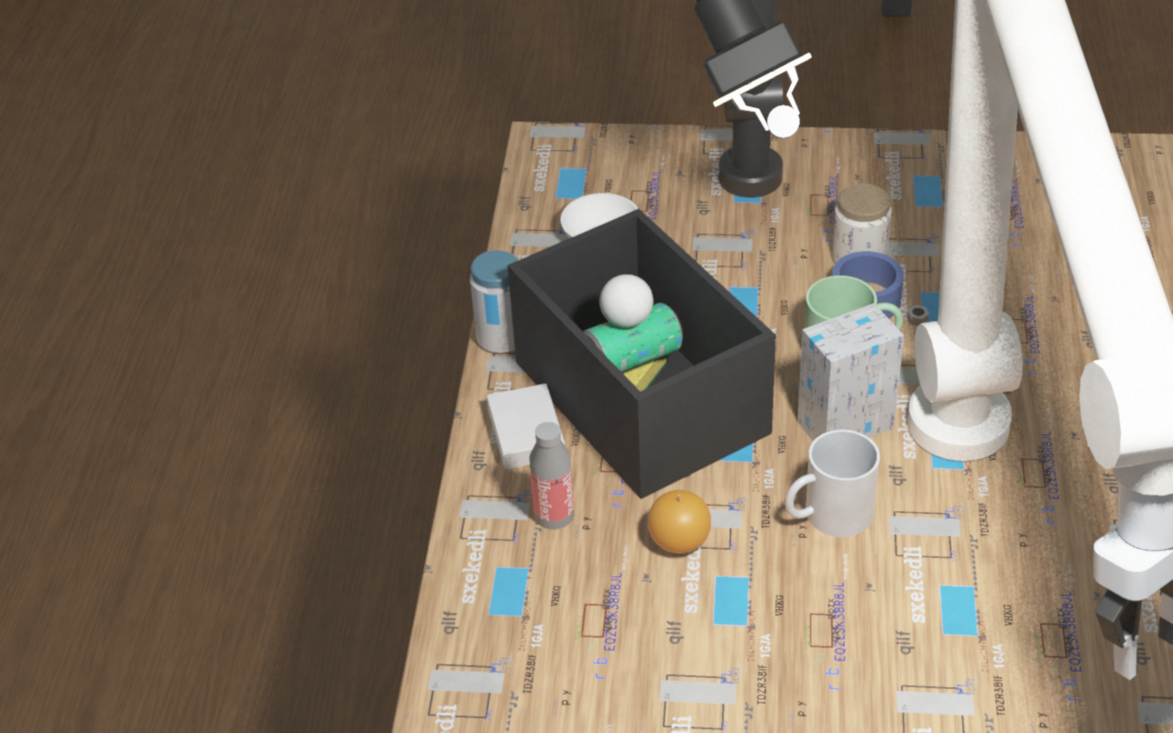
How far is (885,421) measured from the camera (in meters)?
2.345

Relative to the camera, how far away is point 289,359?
3422 mm

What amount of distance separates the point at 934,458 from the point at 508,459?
1.742 ft

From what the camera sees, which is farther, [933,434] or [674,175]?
[674,175]

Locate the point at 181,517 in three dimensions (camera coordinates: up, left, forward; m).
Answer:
(-0.254, 0.683, 3.145)

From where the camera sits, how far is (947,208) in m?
2.151

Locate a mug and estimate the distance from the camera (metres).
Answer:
(837, 496), 2.187 metres

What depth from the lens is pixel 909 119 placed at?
3.885m

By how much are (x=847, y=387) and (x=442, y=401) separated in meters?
1.204

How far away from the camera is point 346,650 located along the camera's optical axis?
2.924 meters

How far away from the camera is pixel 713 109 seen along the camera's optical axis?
12.924ft

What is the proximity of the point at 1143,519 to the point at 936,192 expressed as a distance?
1091 millimetres

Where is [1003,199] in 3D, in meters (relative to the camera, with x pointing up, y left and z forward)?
(0.190, -0.475, 2.121)

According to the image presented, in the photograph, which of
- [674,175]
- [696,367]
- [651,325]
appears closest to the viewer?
[696,367]

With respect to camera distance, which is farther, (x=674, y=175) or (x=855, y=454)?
(x=674, y=175)

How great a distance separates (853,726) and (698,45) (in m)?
2.358

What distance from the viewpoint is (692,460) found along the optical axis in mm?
2303

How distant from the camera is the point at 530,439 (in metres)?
2.336
